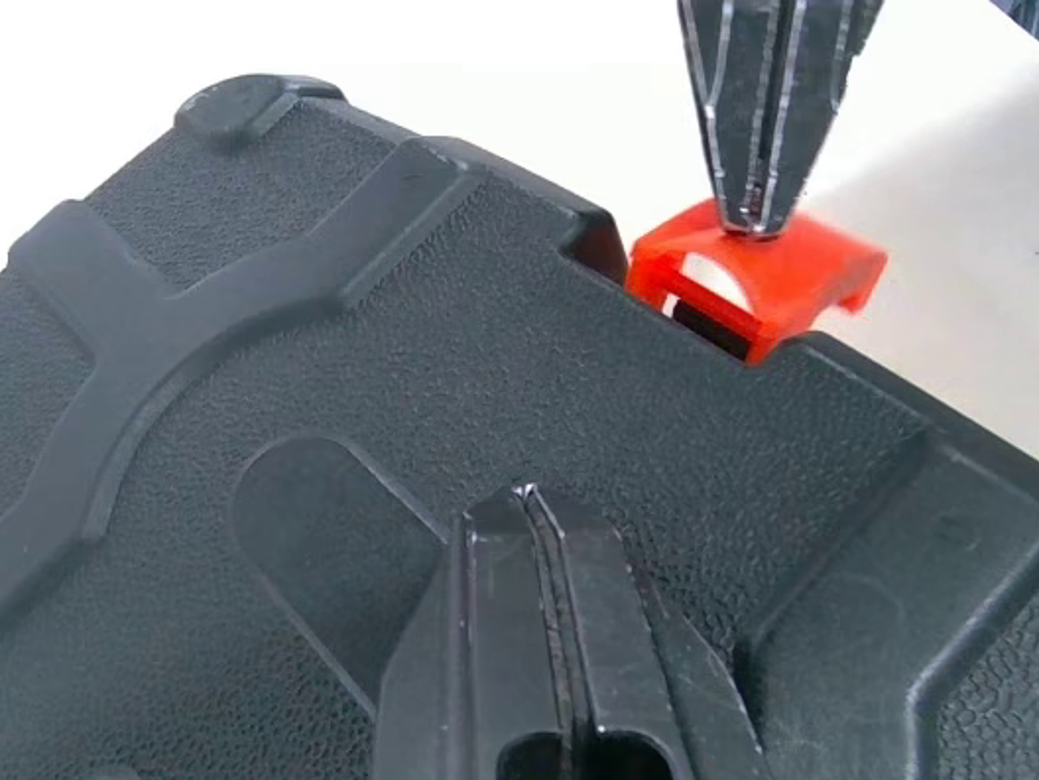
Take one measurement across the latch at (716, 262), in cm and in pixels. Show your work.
Actual size ≈ 3.0 cm
Edges: (646, 232), (825, 309)
Apparent size = √((825 - 646)² + (309 - 232)²) = 195 px
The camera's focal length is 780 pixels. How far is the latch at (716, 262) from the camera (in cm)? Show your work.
Distance from the camera = focal length × actual size / apparent size = 780 × 3.0 / 195 = 12.0 cm
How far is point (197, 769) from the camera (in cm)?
10.6
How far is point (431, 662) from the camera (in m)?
0.066
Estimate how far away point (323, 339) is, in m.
0.132
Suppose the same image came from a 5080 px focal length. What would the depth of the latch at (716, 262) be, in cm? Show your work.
Distance from the camera = focal length × actual size / apparent size = 5080 × 3.0 / 195 = 78.2 cm
